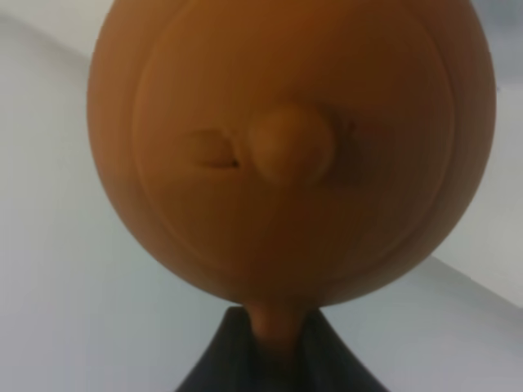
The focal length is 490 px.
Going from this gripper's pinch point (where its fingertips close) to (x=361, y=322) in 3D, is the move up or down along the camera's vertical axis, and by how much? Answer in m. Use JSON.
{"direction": "down", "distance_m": 0.074}

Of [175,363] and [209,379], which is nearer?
[209,379]

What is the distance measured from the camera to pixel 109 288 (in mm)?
403

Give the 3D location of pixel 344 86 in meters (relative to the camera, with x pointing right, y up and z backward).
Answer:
(0.013, 0.019, -0.086)

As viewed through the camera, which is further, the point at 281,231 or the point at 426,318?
the point at 426,318

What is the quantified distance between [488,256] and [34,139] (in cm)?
34.3

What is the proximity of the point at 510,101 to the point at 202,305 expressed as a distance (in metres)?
0.286

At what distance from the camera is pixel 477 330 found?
1.387 ft

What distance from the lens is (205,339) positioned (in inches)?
16.20

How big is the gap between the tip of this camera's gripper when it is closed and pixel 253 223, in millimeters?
41

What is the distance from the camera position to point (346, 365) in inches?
3.60

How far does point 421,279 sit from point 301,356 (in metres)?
0.339

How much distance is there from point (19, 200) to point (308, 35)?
1.188 feet

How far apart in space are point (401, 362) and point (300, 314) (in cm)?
35.5

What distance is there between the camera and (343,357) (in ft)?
0.307

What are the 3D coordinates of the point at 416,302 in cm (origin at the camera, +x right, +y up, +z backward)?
(12.7, -8.7, -42.1)

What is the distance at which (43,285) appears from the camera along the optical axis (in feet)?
1.295

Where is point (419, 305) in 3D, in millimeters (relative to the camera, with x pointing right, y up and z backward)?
(130, -90, -422)

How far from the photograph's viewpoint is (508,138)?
232 mm

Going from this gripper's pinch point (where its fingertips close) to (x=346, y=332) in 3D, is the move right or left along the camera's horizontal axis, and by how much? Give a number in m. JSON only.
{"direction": "right", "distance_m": 0.064}

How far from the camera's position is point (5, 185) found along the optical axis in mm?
383

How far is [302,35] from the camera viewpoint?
83mm

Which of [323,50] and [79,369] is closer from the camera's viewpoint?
[323,50]

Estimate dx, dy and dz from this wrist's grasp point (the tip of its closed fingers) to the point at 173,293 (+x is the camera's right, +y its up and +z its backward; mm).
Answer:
(-80, -48, -286)

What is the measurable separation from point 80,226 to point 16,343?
0.105 metres
